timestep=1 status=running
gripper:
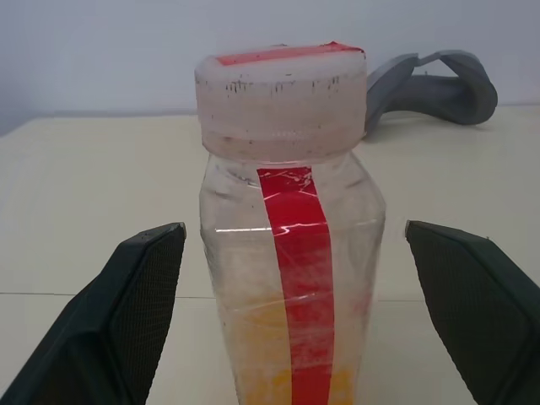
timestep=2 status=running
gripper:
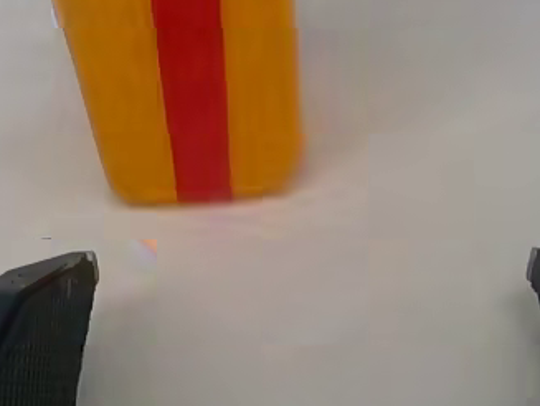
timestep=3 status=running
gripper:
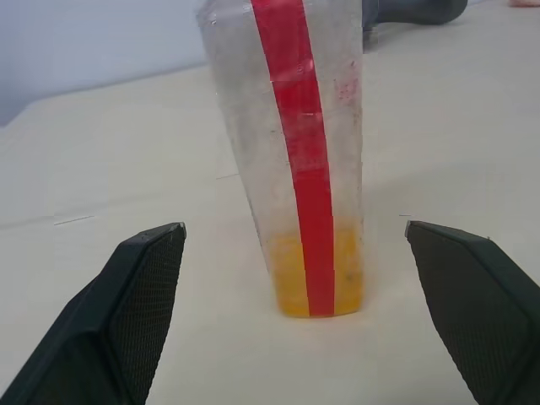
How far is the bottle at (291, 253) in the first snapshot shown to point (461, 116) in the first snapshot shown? around 43.3 cm
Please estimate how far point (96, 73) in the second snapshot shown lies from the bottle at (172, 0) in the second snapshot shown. around 2.0 cm
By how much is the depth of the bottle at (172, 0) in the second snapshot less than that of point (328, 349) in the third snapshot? 2.9 cm
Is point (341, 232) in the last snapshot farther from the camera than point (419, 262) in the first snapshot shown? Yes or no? yes
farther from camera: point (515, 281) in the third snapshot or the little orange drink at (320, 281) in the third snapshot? the little orange drink at (320, 281) in the third snapshot
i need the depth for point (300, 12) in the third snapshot around 9.1 cm
